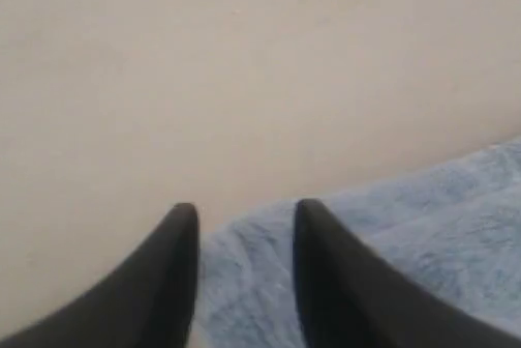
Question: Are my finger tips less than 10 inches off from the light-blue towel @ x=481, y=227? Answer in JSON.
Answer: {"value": true}

